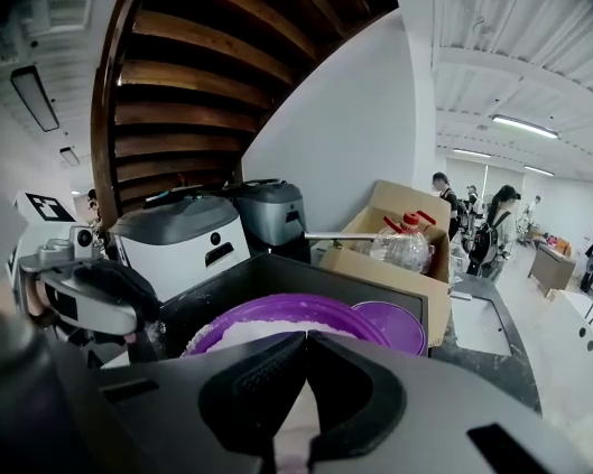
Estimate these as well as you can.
Does the point at (216, 346) lie beyond 30 centimetres of the camera? Return a boolean. -> false
Checking: how far is the point at (242, 213) from my camera right now? A rough figure will do. Don't use digits. -> one hundred fifteen centimetres
Not the pixel distance, the real one: how far is the point at (185, 265) from the point at (242, 213)? A rough figure will do. Don't use digits. -> sixty-four centimetres
